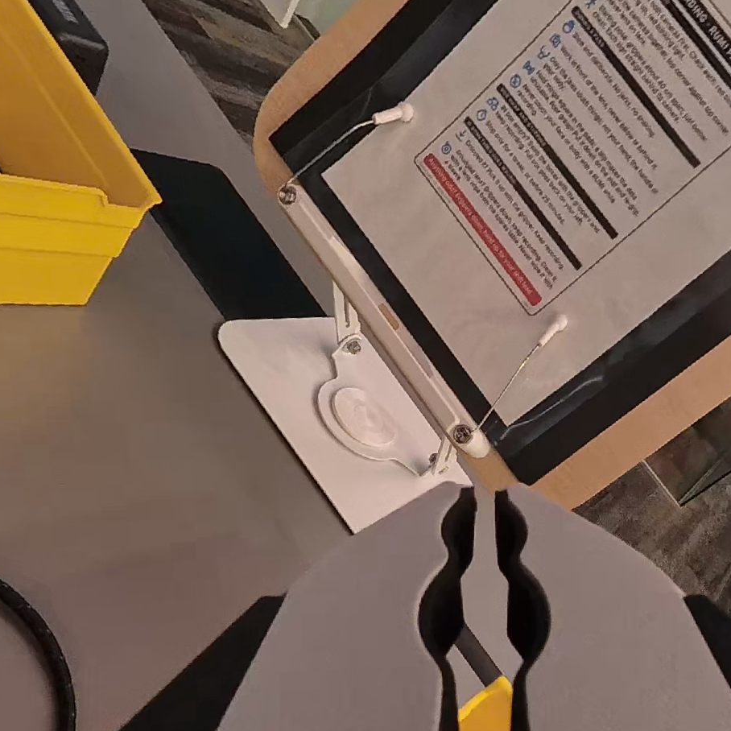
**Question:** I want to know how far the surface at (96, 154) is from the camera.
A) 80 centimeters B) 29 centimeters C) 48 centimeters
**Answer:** C

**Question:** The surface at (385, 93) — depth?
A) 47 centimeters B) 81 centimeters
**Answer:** A

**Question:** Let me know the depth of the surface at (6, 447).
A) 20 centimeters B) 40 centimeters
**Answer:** B

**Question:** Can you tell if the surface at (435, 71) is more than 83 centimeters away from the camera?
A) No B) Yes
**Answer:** A

